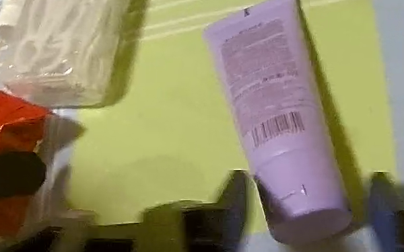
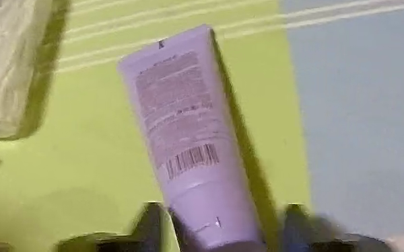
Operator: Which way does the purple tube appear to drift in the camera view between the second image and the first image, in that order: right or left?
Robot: right
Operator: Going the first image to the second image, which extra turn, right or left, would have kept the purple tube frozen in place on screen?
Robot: left
